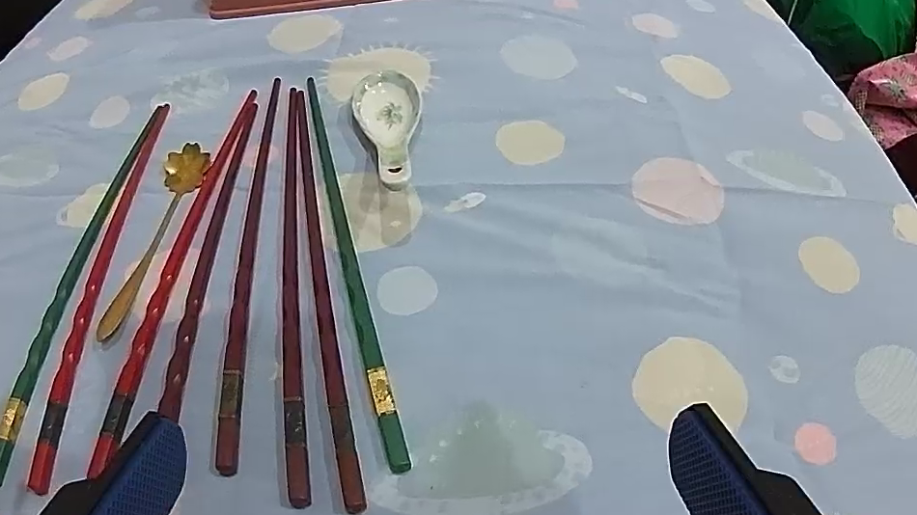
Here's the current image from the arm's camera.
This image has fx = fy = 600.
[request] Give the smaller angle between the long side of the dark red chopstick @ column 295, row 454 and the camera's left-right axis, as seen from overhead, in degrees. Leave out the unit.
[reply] 79
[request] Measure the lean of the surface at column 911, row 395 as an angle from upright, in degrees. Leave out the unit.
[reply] 90
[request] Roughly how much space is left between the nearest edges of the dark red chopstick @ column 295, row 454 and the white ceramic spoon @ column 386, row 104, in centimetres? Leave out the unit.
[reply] 3.0
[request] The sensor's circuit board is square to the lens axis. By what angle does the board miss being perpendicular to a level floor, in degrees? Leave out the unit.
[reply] 51
